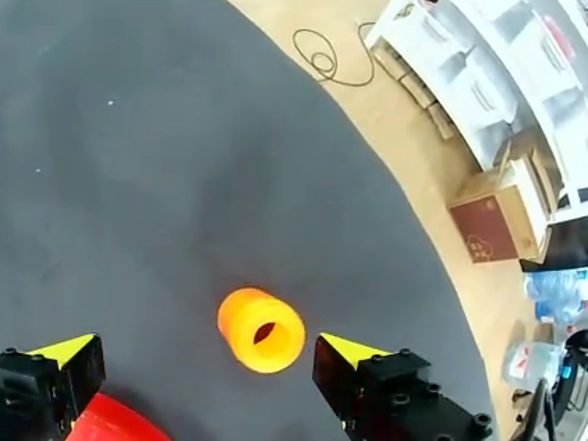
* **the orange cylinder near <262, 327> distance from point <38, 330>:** 12.8 cm.
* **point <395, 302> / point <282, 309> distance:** 9.7 cm.
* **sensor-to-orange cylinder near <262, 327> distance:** 10.8 cm.
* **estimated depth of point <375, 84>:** 120.2 cm.
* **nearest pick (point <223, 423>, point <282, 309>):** Point <282, 309>.
